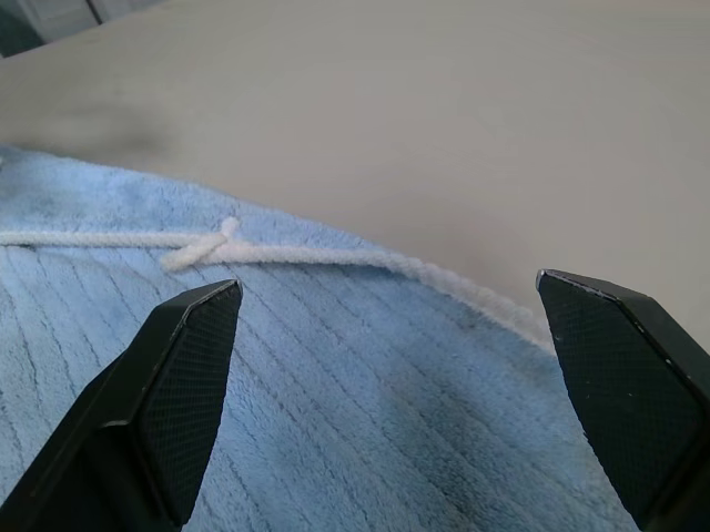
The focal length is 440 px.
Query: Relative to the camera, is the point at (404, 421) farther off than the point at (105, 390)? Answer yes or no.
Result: Yes
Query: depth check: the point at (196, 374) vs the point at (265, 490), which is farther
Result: The point at (265, 490)
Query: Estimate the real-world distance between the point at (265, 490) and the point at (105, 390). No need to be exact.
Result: 9 centimeters
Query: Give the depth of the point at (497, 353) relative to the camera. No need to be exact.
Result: 15 centimeters
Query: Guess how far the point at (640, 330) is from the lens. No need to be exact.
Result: 7 centimeters
